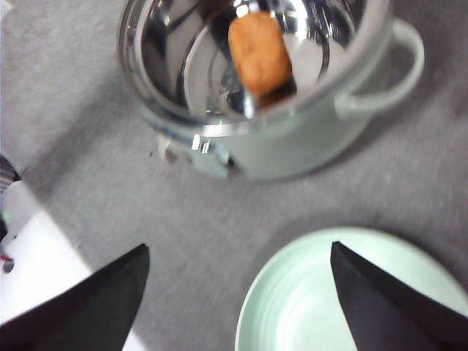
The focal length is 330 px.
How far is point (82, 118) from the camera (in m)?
0.49
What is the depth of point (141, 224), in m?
0.40
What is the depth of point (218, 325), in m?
0.34
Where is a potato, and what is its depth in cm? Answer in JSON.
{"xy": [259, 53], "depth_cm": 30.0}
